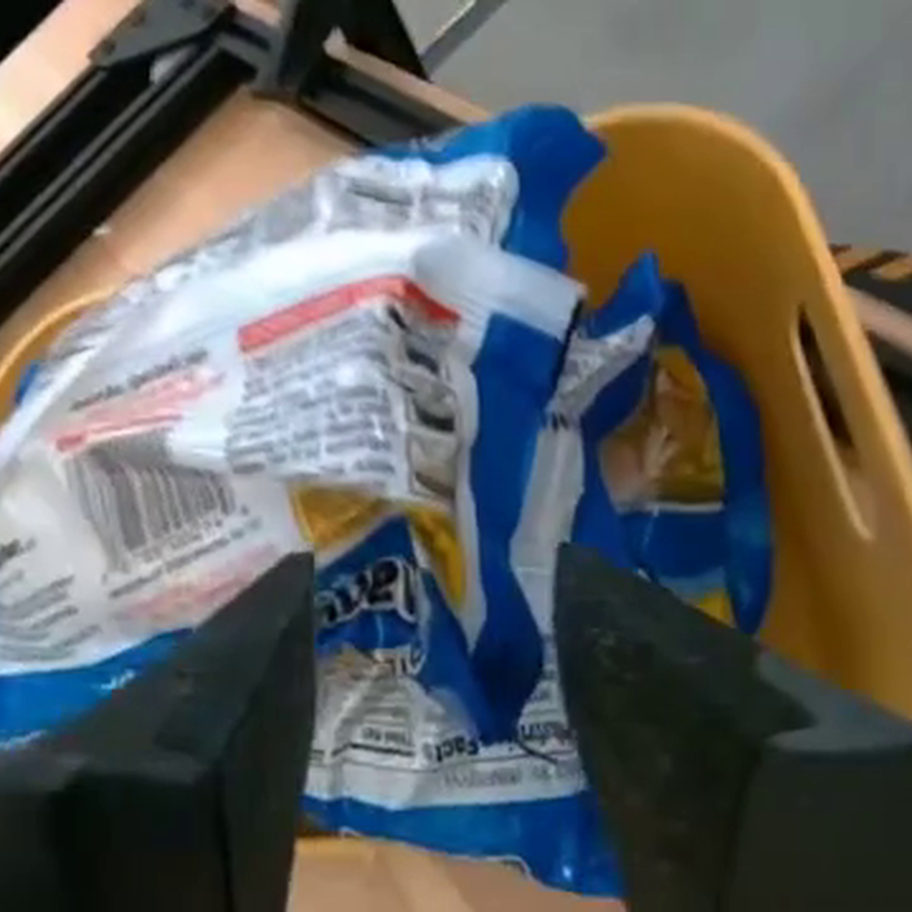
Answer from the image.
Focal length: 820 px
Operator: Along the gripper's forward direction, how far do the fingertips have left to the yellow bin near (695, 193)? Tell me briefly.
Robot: About 8.3 centimeters, forward only.
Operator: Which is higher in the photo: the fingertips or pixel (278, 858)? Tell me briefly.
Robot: The fingertips are higher in the photo.
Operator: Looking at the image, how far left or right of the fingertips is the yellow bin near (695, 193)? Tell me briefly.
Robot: Best guess: 6.0 centimeters to the right.
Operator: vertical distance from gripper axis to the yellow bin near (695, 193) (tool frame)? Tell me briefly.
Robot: Should be 4.8 centimeters up.
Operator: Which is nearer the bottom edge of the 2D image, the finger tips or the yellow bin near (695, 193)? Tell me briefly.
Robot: The finger tips are nearer the bottom of the 2D image than the yellow bin near (695, 193).
